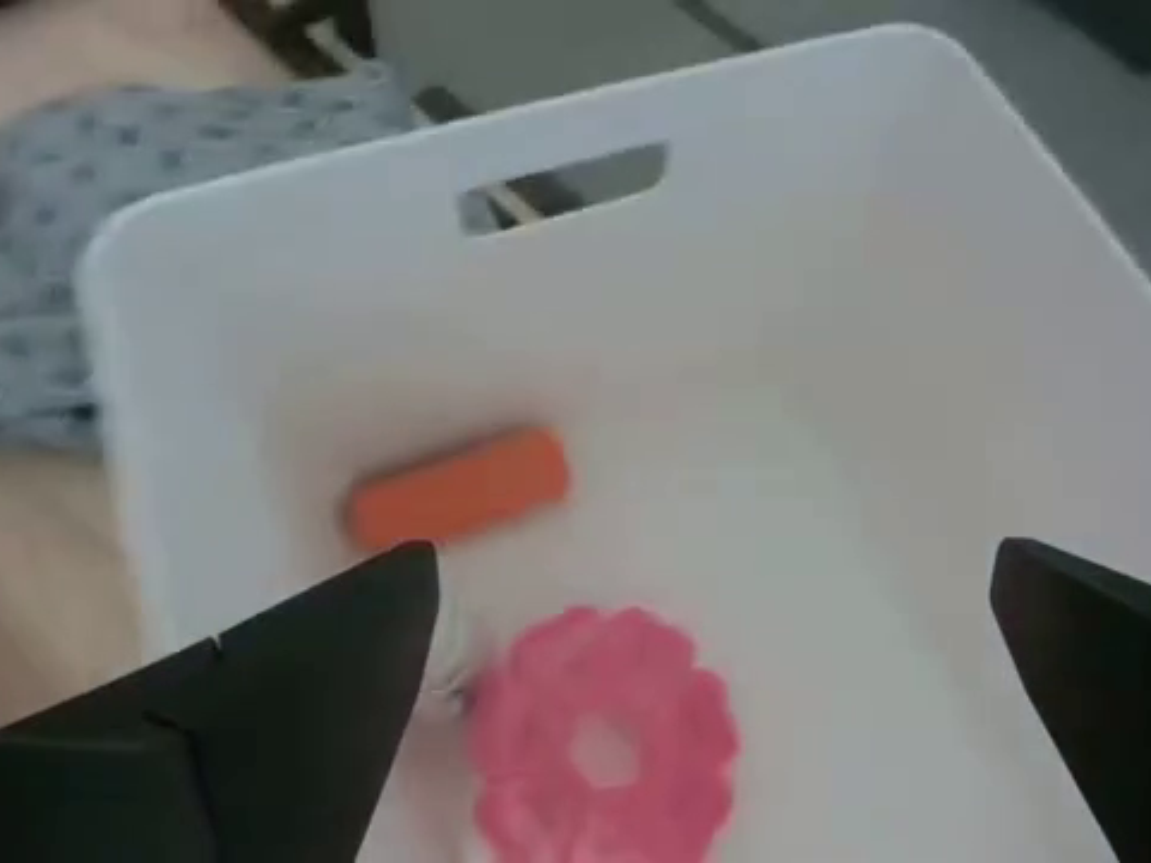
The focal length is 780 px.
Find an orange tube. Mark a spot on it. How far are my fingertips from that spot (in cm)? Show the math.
Where the fingertips would meet: pixel (717, 568), depth ≈ 10.9 cm
Orange tube: pixel (454, 490), depth ≈ 36.8 cm
Ahead = object depth - fingertip depth = 36.8 - 10.9 = 25.9 cm
Right of the fingertips ≈ -9.9 cm
Down from the fingertips ≈ 0.7 cm
Straight-line distance = √(ahead² + right² + down²) = √(25.9² + (-9.9)² + 0.7²) = 27.7 cm
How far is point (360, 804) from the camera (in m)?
0.085
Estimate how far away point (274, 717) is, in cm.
6.8
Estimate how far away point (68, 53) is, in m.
0.516
